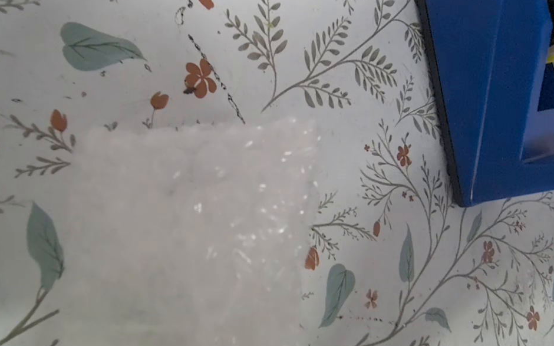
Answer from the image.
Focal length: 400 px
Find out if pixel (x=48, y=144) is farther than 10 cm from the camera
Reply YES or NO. YES
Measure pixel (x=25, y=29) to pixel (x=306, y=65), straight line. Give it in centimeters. 13 cm
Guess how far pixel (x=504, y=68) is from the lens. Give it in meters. 0.26 m
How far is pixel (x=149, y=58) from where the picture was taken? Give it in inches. 6 in
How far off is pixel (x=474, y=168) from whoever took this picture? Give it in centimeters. 27 cm
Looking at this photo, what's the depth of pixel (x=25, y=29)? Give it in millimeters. 137 mm
